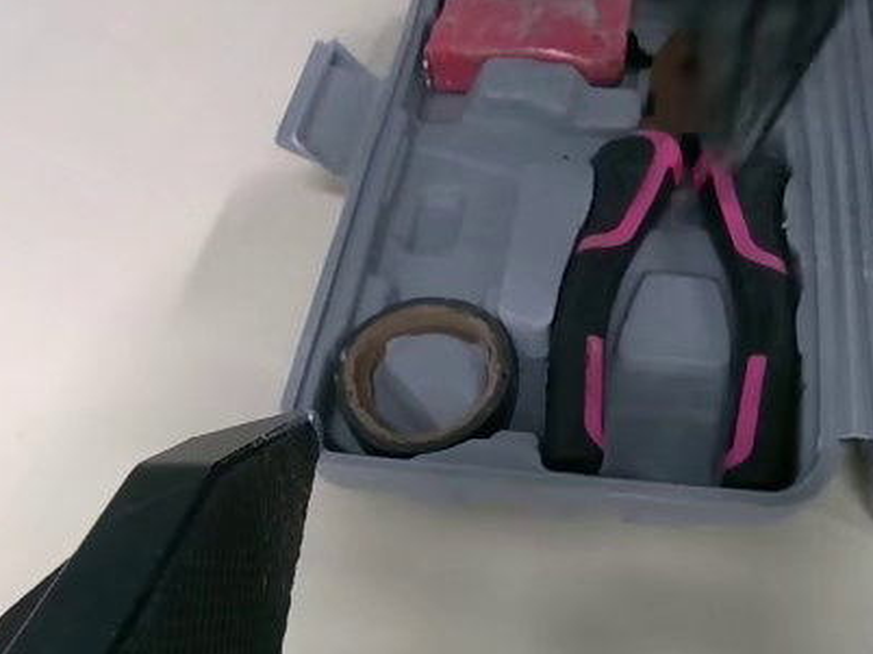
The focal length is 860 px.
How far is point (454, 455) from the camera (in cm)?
18.4
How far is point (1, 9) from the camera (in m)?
0.320
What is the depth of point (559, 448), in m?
0.182
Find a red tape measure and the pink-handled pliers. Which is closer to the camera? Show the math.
Red tape measure: pixel (533, 14), depth ≈ 25.6 cm
Pink-handled pliers: pixel (765, 322), depth ≈ 19.6 cm
Compare the depths: 19.6 < 25.6
Closer: pink-handled pliers
